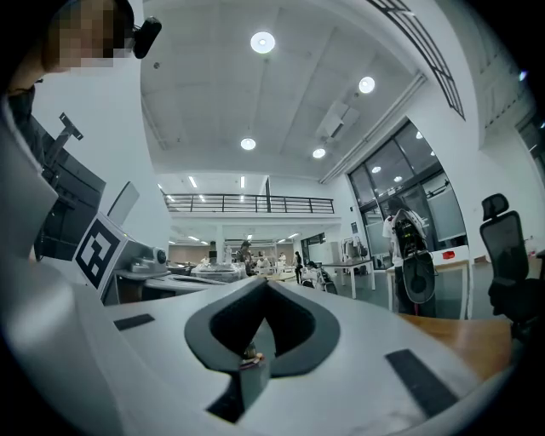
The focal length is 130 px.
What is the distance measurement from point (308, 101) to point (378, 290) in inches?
230.80

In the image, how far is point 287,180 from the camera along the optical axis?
19.852 feet

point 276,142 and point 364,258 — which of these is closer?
point 364,258

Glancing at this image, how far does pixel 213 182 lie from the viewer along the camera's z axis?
6617 mm

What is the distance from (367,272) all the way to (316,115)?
608.4cm

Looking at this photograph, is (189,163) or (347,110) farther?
(189,163)

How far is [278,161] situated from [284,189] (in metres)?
1.356

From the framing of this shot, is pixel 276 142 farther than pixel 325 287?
Yes

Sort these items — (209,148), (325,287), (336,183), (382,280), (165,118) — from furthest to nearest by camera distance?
(336,183)
(209,148)
(165,118)
(382,280)
(325,287)

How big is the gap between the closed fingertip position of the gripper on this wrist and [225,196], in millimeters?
5357

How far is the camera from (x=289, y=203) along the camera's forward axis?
5522 millimetres

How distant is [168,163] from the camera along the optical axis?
4.462 m

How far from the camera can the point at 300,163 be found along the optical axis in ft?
19.526

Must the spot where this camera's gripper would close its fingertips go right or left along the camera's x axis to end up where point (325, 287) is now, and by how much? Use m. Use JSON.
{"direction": "right", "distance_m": 1.152}

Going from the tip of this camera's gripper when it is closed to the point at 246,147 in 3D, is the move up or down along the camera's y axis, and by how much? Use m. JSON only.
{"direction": "up", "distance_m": 2.490}

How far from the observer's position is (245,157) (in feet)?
17.404

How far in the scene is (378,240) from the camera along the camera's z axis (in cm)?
389.3

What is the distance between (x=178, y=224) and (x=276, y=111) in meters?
5.360

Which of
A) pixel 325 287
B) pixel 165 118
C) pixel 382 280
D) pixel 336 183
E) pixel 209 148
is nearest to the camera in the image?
pixel 325 287

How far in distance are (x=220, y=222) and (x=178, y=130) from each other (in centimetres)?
406.4

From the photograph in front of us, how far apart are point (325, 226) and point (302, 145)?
3885 millimetres

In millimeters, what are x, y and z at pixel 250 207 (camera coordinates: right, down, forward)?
(-782, -390, 5234)

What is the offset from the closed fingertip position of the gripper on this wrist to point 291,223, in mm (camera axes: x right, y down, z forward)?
(872, 212, 4943)

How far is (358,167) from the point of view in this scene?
474.2 cm

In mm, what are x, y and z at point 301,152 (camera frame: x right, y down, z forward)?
(1498, -3036, 5563)

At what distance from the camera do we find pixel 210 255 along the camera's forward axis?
1291 mm

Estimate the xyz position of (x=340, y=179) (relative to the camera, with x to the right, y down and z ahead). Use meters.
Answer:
(3.287, -1.759, 5.461)
